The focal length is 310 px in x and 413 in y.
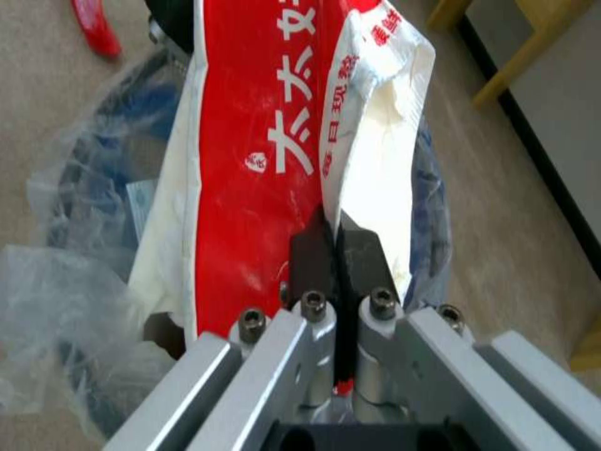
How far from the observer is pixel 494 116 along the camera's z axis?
1.192 meters

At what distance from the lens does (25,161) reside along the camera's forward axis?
1.617ft

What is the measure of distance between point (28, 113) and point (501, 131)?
4.607ft

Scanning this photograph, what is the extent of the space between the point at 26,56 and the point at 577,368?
1390 millimetres

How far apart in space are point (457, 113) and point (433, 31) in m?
0.328

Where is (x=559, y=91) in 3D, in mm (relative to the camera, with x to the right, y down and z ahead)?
(953, -374, 1125)

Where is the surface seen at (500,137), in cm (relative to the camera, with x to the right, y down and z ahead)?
(75.4, -25.3, 115.1)

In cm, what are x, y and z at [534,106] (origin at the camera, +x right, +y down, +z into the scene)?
(91.2, -35.2, 119.1)

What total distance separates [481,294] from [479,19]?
90.6 centimetres

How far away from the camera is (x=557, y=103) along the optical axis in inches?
44.72

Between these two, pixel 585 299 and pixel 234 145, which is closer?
pixel 234 145

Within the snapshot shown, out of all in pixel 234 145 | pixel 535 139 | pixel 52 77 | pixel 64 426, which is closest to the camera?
pixel 234 145

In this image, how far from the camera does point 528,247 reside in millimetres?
966

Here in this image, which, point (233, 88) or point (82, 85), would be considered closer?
point (233, 88)

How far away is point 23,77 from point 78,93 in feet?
0.269

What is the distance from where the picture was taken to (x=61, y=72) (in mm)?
573

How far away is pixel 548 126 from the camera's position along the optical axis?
1168 millimetres

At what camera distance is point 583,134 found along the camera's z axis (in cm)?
109.8

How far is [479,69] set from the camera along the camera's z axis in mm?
1275

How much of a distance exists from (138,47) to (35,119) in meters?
0.222

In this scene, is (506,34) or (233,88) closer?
(233,88)

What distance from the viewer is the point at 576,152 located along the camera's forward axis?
3.666 feet

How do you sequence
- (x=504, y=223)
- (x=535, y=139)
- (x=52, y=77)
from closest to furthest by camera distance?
(x=52, y=77) < (x=504, y=223) < (x=535, y=139)
